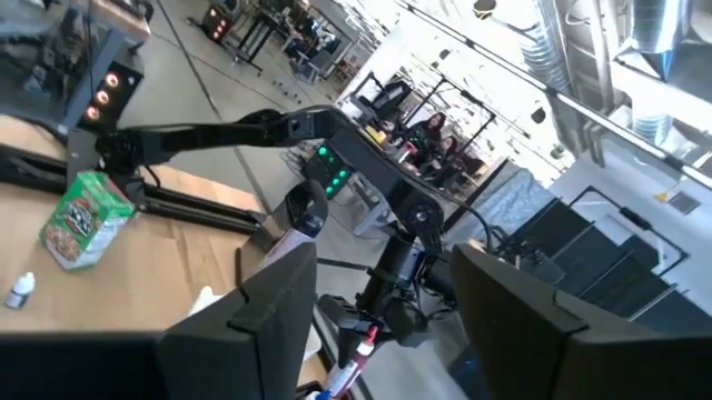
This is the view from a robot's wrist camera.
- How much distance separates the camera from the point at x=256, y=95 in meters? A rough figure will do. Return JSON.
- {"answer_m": 4.8}
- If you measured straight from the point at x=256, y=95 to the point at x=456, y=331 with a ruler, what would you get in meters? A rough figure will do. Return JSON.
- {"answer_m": 3.8}
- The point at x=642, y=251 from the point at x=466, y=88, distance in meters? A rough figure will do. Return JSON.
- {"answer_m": 2.6}
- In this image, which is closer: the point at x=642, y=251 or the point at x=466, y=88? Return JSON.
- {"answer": "point at x=642, y=251"}
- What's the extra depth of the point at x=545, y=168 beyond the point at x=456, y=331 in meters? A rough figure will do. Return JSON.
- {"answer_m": 1.1}
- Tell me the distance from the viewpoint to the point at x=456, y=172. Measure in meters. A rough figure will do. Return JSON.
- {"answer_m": 4.1}
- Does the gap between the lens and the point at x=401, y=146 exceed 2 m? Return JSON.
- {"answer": true}
